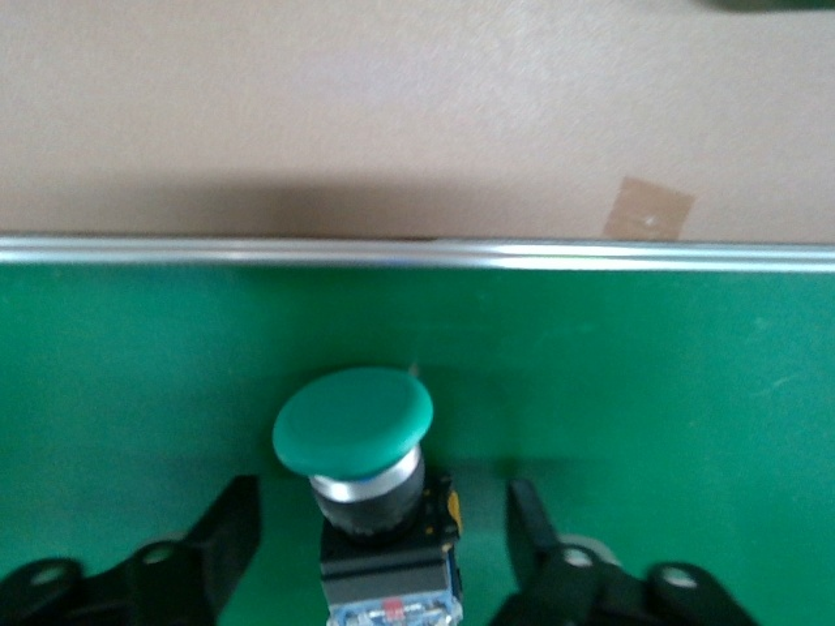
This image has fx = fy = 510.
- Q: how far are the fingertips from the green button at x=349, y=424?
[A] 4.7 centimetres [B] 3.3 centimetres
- A
